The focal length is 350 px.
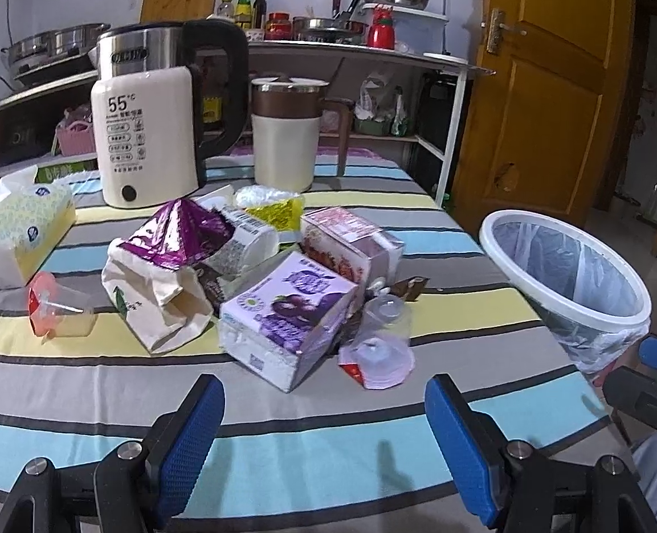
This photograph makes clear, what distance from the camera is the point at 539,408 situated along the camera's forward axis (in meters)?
0.18

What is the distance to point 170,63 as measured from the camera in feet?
1.05

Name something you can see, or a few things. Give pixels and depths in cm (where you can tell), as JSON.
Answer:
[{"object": "electric kettle", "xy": [149, 133], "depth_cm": 33.4}, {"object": "purple foil wrapper", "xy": [180, 236], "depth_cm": 19.3}, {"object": "tipped clear cup", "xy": [383, 338]}, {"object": "tissue pack", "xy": [18, 236]}, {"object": "pink carton", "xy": [351, 241], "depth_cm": 22.9}, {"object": "pink lid", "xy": [41, 306], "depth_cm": 17.7}]

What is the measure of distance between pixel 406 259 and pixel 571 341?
186mm

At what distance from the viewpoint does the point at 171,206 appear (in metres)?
0.20

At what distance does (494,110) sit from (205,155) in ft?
3.75

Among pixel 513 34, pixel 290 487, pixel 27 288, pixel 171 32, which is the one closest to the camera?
pixel 290 487

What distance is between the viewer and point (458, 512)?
12.9cm

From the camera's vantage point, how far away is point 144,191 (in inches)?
14.36

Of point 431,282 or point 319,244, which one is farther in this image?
point 431,282

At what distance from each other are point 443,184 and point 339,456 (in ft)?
3.65

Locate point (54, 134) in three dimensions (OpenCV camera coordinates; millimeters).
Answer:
(-953, -482, 885)

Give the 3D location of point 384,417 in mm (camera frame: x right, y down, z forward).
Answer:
(31, 82, 177)

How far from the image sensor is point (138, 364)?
0.19 m

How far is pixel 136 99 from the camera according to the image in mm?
306

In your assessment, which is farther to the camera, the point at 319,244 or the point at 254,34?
the point at 254,34

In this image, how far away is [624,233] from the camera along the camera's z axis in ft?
6.39

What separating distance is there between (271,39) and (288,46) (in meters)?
0.27
